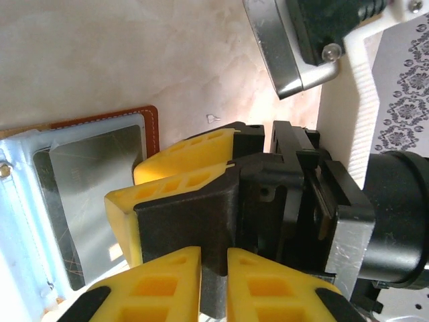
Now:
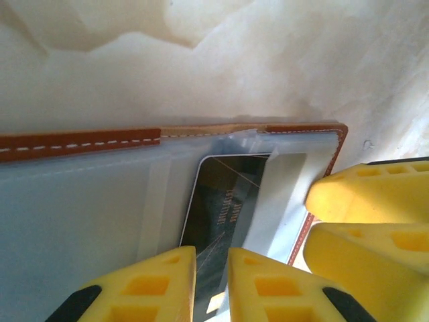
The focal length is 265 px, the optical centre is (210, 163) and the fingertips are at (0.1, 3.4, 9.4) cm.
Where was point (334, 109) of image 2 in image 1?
[155, 93]
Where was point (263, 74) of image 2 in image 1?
[59, 73]
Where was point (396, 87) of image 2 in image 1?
[217, 69]
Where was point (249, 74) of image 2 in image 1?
[43, 75]
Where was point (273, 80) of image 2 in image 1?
[71, 77]
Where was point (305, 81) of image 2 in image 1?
[109, 74]
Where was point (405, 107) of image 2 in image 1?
[239, 84]
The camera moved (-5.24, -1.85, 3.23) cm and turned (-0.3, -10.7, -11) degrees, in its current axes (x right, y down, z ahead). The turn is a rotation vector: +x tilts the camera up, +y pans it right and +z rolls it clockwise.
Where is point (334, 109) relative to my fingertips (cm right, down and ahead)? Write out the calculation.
Same point in image 1: (155, 93)
Lens distortion: small
With the camera's turn undone = (155, 93) rotated by (0.3, 10.7, 11) degrees = (219, 88)
Parallax in x = 219 - 334 = -115 px
Pixels from centre = 219 - 210 = 9 px
Depth = (focal length * move right - pixels from centre * move ahead) / parallax = (265 * (-5.24) - 9 * 3.23) / (-115) = (-1388.6 - 29.07) / (-115) = -1417.67 / (-115) = 12.3 cm
Right of the camera = (x - centre x) * depth / focal length = (334 - 210) * 12.3 / 265 = 5.8 cm
Down from the camera = (y - centre y) * depth / focal length = (109 - 163) * 12.3 / 265 = -2.5 cm
Offset = (right, down, depth) - fingertips = (5.8, -2.5, 12.3) - (0.1, 3.4, 9.4) = (5.7, -5.9, 2.9) cm
If I closed now, would that point be between the fingertips? no
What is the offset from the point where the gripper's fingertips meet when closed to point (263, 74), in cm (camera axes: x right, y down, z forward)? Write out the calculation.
Same point in image 1: (59, 73)
Lens distortion: small
With the camera's turn undone = (59, 73) rotated by (0.3, 10.7, 11) degrees = (136, 58)
Parallax in x = 136 - 263 = -127 px
Pixels from centre = 136 - 210 = -74 px
Depth = (focal length * move right - pixels from centre * move ahead) / parallax = (265 * (-5.24) - (-74) * 3.23) / (-127) = (-1388.6 - (-239.02)) / (-127) = -1149.58 / (-127) = 9.1 cm
Right of the camera = (x - centre x) * depth / focal length = (263 - 210) * 9.1 / 265 = 1.8 cm
Down from the camera = (y - centre y) * depth / focal length = (74 - 163) * 9.1 / 265 = -3.1 cm
Offset = (right, down, depth) - fingertips = (1.8, -3.1, 9.1) - (0.1, 3.4, 9.4) = (1.7, -6.5, -0.3) cm
If I closed now, would that point be between the fingertips? no
